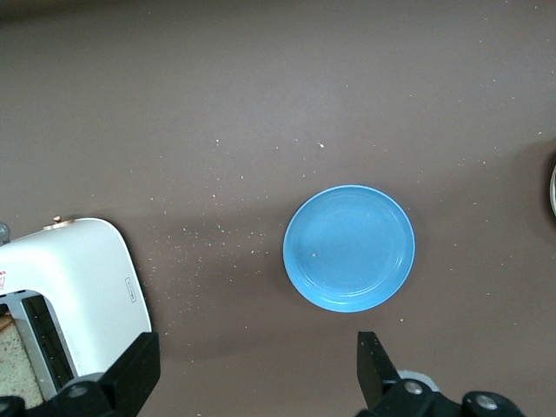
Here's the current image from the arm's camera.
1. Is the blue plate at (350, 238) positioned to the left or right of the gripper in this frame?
right
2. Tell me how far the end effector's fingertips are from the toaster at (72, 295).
~30.6 centimeters
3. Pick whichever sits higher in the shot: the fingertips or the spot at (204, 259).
the spot at (204, 259)
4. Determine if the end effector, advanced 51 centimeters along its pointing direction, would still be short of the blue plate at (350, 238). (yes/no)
no
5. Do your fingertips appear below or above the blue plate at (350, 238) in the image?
below
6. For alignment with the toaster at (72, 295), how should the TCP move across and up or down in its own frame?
left: 22.3 centimeters, down: 4.9 centimeters
